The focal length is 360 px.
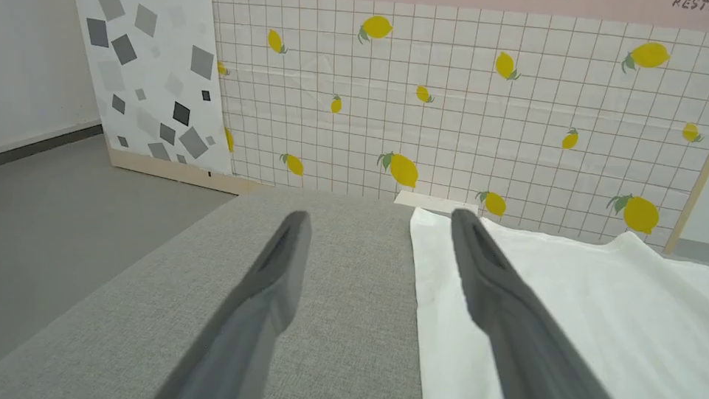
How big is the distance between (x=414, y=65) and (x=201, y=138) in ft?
2.47

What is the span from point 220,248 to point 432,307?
227 millimetres

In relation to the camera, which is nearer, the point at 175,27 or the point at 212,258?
the point at 212,258

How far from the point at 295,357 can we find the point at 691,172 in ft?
3.19

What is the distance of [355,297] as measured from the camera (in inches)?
12.70

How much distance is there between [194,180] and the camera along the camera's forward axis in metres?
1.33

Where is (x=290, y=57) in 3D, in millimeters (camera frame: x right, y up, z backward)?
(-177, 392, -997)

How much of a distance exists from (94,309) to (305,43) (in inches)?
32.98

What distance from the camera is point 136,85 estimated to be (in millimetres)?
1224

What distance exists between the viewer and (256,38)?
3.297 feet

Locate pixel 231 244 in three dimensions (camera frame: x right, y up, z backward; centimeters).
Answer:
(-13.3, -4.8, -39.6)

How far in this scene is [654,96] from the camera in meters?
0.75

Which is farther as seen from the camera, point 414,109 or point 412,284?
point 414,109

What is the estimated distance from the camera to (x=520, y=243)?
0.41m

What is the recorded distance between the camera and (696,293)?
0.32 m

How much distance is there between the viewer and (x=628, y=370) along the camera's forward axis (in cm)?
25.3

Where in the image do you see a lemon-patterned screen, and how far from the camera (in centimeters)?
(487, 91), 86.2 centimeters

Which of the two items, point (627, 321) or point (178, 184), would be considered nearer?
point (627, 321)
